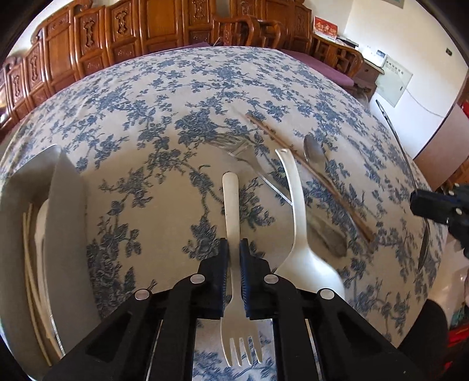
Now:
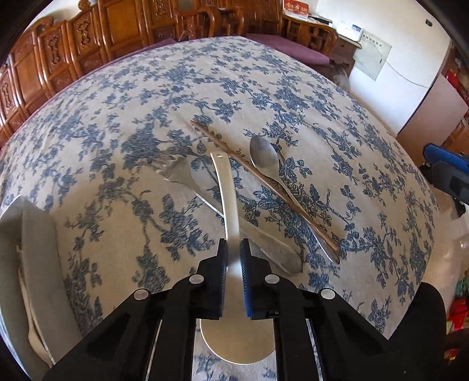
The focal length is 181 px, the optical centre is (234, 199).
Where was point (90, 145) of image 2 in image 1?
[138, 118]
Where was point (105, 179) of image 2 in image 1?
[158, 149]
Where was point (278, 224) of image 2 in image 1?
[326, 212]
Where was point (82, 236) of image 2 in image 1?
[122, 200]
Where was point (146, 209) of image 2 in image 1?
[205, 181]
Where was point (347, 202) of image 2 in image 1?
[377, 204]
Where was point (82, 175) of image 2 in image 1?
[128, 143]
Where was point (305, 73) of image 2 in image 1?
[338, 92]
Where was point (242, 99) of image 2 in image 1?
[289, 105]
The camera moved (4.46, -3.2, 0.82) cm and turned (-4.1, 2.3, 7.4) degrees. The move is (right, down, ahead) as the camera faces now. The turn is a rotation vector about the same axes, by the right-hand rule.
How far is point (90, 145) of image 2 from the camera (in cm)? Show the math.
In image 1: (138, 118)
Lens distortion: too large to triangulate
Depth ≈ 18.0 cm
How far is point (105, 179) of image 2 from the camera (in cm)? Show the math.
In image 1: (158, 149)
Lens distortion: too large to triangulate
Depth ≈ 15.8 cm
